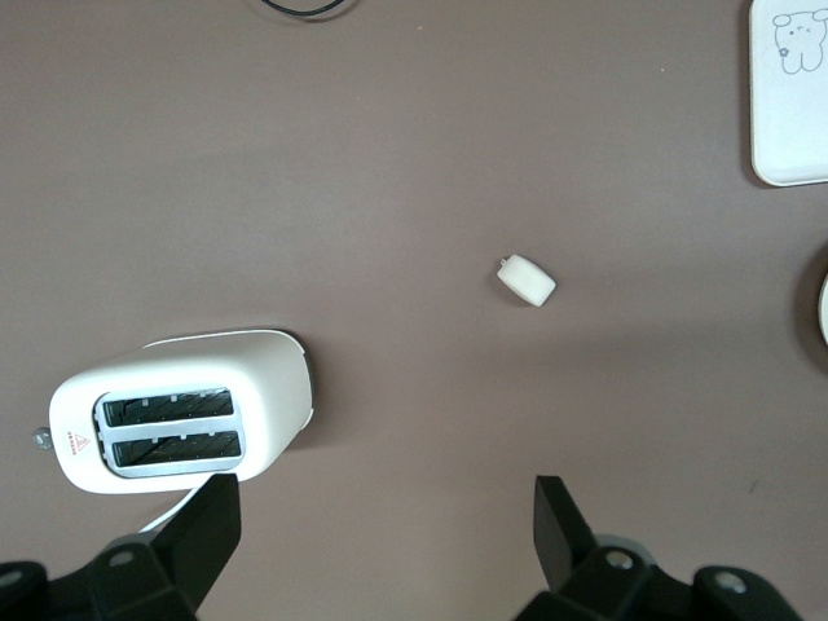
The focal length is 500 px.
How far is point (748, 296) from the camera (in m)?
0.58
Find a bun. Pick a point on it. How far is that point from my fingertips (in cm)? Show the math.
Where the fingertips would meet: at (386, 505), depth ≈ 16.4 cm
Bun: at (527, 280), depth ≈ 56.0 cm
Forward = object depth − fingertip depth = 56.0 − 16.4 = 39.6 cm
Right of the fingertips ≈ 13.2 cm
Down from the fingertips ≈ -10.2 cm
Total distance = √(forward² + right² + down²) = √(39.6² + 13.2² + (-10.2)²) = 43.0 cm
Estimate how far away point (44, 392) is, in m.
0.63
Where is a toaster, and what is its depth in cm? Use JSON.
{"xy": [181, 421], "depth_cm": 47.3}
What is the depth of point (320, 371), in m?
0.61
